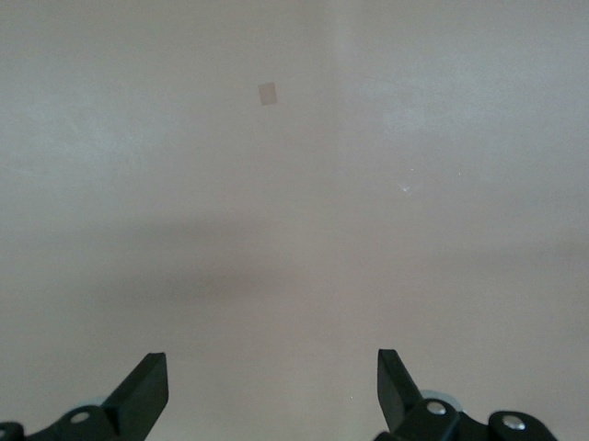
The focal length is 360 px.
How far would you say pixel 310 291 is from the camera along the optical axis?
1.862ft

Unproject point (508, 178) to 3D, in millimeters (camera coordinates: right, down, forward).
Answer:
(312, -68, 523)

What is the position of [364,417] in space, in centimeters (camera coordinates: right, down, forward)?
(11.7, 33.4, 61.2)

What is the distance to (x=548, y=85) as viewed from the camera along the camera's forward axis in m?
0.495

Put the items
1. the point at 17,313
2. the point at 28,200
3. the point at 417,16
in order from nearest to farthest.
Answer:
the point at 417,16 < the point at 28,200 < the point at 17,313

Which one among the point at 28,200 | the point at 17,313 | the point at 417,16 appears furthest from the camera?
the point at 17,313

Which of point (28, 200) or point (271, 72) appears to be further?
point (28, 200)

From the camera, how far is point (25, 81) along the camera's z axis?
0.514 meters

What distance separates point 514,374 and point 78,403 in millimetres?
749

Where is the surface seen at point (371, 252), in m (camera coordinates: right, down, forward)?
(0.114, 0.043, 0.551)

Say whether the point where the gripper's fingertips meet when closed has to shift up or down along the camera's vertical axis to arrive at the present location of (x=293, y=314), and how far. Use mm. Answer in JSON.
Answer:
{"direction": "down", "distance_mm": 84}

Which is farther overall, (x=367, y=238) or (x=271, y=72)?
(x=367, y=238)

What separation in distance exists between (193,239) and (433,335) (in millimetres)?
415

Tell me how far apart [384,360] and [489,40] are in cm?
51.6

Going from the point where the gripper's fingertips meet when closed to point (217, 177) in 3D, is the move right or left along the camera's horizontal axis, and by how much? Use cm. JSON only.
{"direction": "left", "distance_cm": 10.9}

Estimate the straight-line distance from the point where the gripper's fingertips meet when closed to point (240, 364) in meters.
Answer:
0.474

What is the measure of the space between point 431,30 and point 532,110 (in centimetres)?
18.4

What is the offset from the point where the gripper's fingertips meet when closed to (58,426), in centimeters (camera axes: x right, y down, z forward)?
(-5.7, -0.5, -6.4)

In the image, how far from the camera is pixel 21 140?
0.531 m

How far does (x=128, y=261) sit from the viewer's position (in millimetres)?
566

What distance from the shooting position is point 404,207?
536 mm

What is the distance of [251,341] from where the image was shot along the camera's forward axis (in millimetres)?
588

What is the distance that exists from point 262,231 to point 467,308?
0.346 m

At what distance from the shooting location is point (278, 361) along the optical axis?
594mm

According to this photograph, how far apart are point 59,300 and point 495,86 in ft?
2.456

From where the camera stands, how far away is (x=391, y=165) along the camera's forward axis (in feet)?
1.719

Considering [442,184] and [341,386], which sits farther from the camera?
[341,386]
